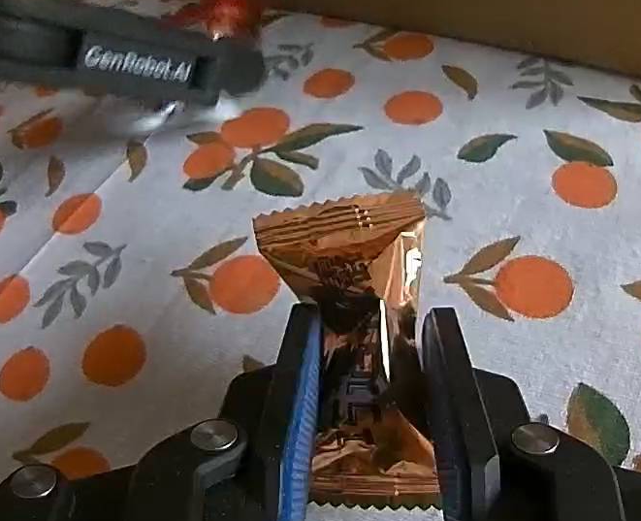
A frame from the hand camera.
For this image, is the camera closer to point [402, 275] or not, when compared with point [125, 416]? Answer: Yes
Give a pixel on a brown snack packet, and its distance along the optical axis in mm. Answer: [358, 293], 110 mm
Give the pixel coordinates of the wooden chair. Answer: Not in this picture
